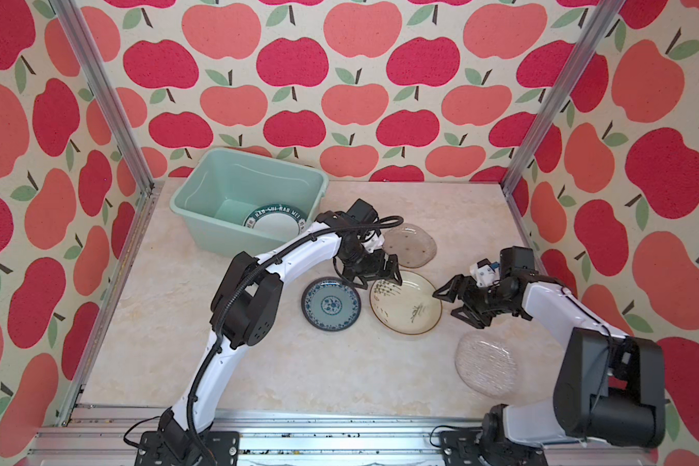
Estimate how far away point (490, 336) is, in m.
0.908
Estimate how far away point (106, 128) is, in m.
1.063
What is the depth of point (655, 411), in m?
0.434
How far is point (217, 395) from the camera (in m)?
0.656
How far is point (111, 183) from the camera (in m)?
1.072
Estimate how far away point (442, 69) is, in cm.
99.0
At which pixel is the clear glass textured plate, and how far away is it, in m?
(488, 364), 0.869 m
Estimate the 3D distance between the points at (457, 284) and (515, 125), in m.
0.571
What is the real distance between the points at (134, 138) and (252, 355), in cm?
72.6
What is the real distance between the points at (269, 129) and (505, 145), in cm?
72.3
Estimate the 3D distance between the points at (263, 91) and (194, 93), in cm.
18.9
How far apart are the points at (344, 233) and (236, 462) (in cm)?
49.9
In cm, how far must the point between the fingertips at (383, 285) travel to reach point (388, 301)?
6.9
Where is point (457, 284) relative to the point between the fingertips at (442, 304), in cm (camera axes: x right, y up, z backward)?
0.6, 6.0, 7.3
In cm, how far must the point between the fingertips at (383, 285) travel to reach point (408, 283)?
10.4
